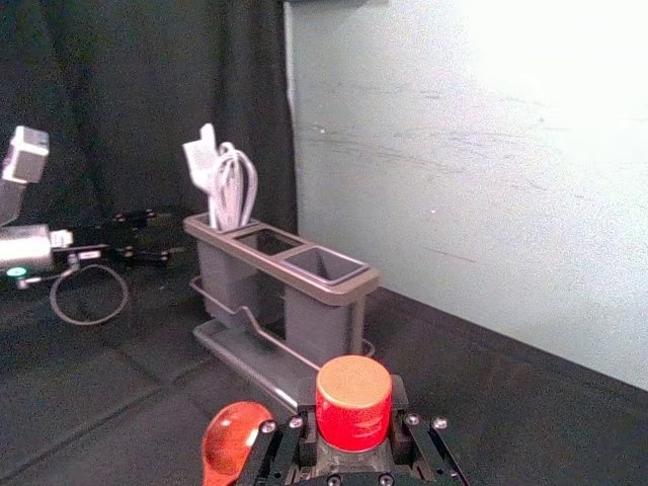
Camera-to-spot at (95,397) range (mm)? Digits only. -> 413
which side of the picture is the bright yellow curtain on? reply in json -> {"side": "left", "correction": "the curtain is black, not bright yellow"}
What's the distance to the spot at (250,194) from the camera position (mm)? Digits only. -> 418
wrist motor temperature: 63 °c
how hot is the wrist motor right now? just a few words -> 63 °c
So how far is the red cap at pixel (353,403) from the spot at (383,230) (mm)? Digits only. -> 873
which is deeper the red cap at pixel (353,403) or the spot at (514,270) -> spot at (514,270)
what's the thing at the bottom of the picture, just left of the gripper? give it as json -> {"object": "red spoon"}
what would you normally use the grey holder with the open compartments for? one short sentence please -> it's normally used for keeping utensils or other small things upright and tidy.
